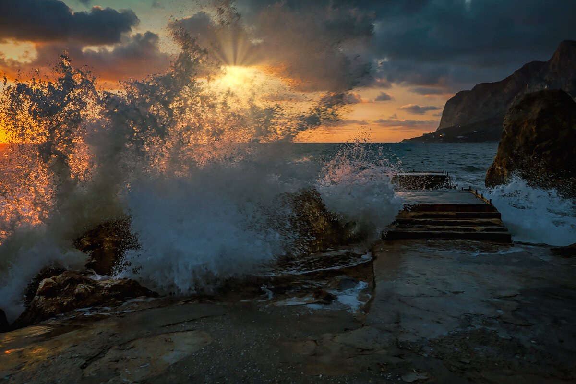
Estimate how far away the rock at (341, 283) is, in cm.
408.6
